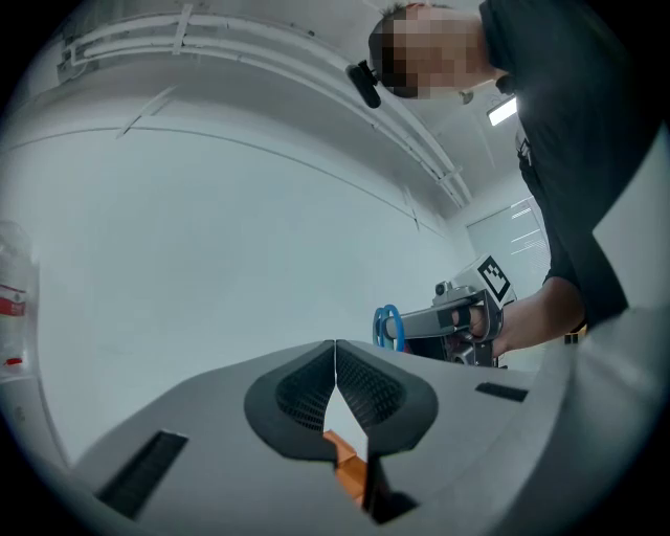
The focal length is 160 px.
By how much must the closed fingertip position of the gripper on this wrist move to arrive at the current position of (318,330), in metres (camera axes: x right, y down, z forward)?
(-0.077, 0.219, 0.534)

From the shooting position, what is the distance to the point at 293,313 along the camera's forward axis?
1.998 ft

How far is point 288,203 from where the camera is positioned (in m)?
0.741

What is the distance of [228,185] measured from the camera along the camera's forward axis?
1.948ft

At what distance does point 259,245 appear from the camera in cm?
61.1

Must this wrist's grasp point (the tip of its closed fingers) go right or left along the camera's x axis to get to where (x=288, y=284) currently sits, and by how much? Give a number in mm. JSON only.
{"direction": "left", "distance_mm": 200}

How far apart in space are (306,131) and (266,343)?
1.417 m

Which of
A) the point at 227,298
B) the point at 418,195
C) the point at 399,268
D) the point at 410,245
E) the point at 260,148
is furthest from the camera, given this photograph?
the point at 418,195

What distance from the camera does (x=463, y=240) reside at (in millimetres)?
2066

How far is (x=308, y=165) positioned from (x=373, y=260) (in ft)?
2.367

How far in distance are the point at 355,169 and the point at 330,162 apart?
253 millimetres

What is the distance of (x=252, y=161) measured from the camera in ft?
2.262

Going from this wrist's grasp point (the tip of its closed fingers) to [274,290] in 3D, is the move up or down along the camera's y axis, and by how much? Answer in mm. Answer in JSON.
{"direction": "down", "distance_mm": 42}

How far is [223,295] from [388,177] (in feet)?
5.638

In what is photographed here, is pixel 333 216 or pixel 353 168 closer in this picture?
pixel 333 216

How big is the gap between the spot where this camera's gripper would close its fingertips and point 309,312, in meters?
0.567

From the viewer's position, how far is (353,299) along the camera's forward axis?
78.7cm

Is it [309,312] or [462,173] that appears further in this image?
[462,173]

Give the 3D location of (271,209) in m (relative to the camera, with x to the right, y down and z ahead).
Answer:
(-0.294, -0.264, 0.683)

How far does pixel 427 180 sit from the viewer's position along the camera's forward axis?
223.9 cm

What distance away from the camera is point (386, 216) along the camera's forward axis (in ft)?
3.930

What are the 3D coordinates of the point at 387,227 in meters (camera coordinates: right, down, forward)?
(0.403, -0.297, 1.154)

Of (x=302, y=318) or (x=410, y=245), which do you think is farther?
(x=410, y=245)

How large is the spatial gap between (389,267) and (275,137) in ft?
3.761

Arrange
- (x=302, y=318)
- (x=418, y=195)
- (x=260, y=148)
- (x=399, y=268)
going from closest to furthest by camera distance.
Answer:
1. (x=302, y=318)
2. (x=260, y=148)
3. (x=399, y=268)
4. (x=418, y=195)

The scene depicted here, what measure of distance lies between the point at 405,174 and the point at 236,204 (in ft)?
6.764

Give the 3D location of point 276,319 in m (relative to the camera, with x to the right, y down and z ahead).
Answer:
(-0.222, 0.205, 0.568)
